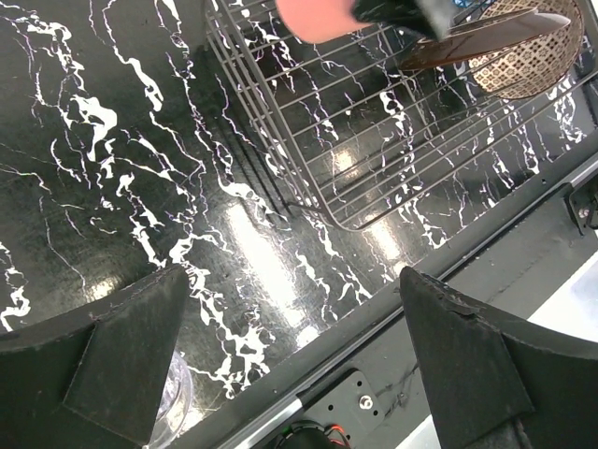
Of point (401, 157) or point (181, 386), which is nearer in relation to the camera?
point (181, 386)

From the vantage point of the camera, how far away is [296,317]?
0.381 meters

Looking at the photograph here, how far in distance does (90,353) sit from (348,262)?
13.49 inches

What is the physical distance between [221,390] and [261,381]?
0.040 m

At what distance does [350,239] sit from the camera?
0.409 meters

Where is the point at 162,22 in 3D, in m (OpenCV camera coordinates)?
(-0.133, -0.197, 0.347)

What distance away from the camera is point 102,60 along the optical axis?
0.326 meters

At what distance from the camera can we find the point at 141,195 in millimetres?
332

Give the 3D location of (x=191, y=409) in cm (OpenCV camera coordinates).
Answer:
(-10.2, 17.0, 33.9)

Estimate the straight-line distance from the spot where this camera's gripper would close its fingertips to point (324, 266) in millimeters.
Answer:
249

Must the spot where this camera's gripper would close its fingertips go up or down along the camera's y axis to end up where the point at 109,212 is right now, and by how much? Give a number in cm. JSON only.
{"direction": "up", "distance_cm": 3.3}

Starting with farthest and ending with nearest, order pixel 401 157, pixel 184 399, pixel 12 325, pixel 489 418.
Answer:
pixel 401 157, pixel 184 399, pixel 12 325, pixel 489 418

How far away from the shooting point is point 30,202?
0.300 meters

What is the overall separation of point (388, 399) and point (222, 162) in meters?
0.318

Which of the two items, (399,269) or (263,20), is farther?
(399,269)

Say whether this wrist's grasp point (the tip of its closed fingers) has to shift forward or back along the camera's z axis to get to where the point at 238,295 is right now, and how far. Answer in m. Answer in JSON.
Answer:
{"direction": "forward", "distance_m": 0.211}

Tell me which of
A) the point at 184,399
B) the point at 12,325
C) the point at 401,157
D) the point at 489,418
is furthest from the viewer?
the point at 401,157

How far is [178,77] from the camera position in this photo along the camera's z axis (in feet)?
1.147

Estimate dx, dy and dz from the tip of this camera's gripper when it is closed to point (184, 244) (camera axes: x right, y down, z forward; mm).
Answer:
(-107, -4, 195)

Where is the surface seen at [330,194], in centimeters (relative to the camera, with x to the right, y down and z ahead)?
(3.3, -3.7, 40.3)

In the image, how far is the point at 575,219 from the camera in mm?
541

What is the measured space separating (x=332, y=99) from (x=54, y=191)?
0.948ft

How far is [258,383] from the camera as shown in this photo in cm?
36.6

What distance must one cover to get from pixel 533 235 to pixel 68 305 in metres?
0.570

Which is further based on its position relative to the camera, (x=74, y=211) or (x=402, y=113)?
(x=402, y=113)

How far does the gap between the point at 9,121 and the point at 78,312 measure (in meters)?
0.296

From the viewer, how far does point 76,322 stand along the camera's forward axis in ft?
0.281
